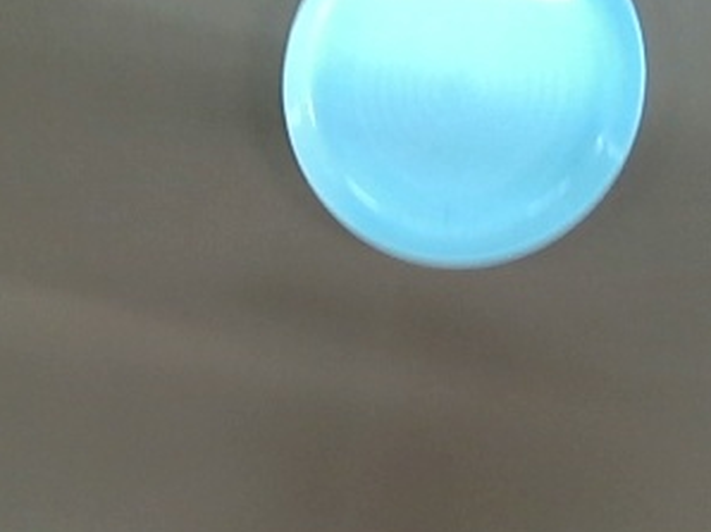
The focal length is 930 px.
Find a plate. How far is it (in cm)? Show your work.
Pixel: (466, 67)
Edges: (285, 79), (645, 79)
Apparent span = 645 - 285 = 360 px
Actual span ~ 18.5 cm
Distance = focal length * actual span / apparent span = 930 * 18.5 / 360 = 47.8 cm
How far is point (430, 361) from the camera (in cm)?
54.9
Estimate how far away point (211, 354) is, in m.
0.567
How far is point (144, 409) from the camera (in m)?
0.585
